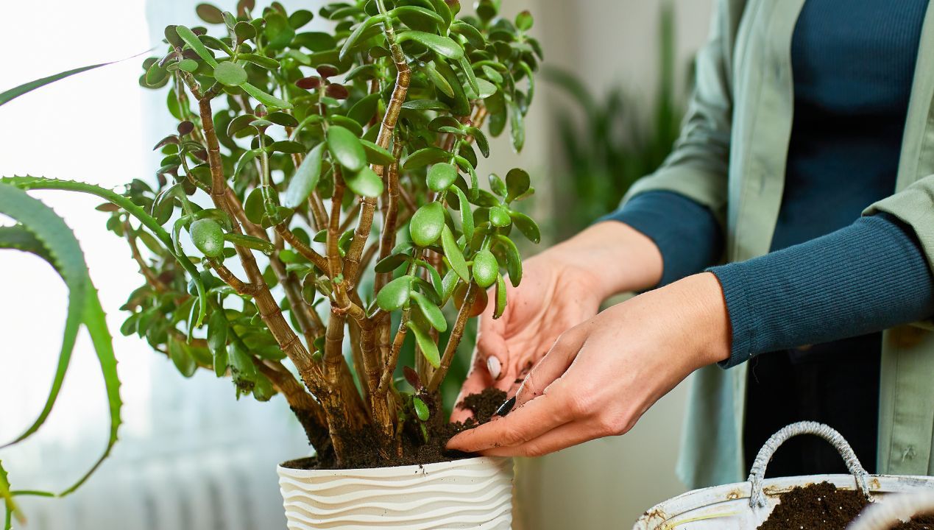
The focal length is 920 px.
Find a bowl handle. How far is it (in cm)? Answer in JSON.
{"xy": [795, 432], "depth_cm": 59.5}
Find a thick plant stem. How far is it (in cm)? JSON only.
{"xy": [251, 265], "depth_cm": 60.7}
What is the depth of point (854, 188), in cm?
85.6
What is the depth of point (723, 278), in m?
0.68
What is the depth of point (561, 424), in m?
0.62
